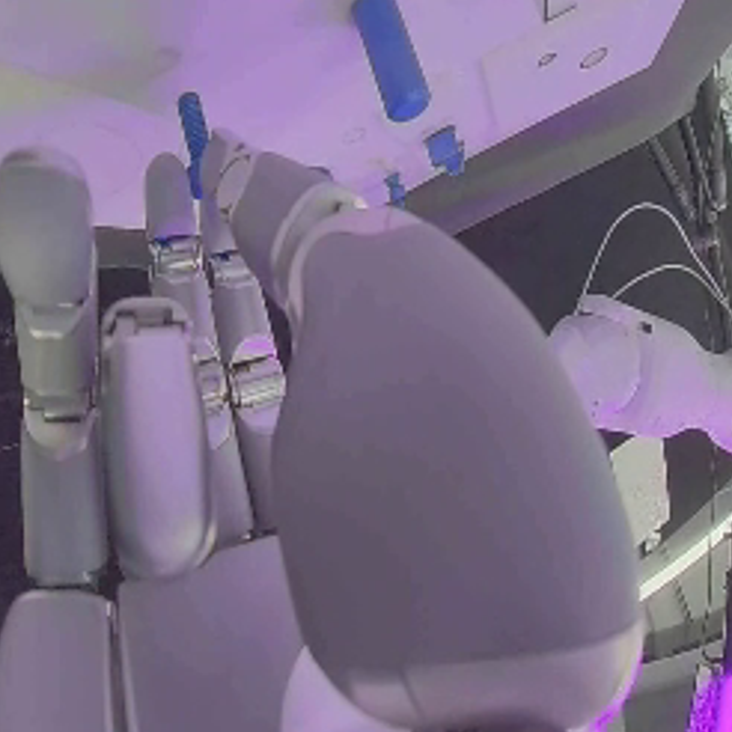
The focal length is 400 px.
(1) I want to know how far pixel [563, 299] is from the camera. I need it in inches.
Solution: I'd estimate 28.8in.
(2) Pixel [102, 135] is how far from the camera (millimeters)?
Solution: Roughly 136mm from the viewpoint.
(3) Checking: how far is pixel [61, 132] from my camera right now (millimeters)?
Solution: Its depth is about 121mm.
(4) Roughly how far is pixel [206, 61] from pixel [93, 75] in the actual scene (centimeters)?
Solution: approx 4.4cm
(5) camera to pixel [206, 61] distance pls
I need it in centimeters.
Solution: 12.7cm from the camera.
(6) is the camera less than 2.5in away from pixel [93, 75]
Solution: nope
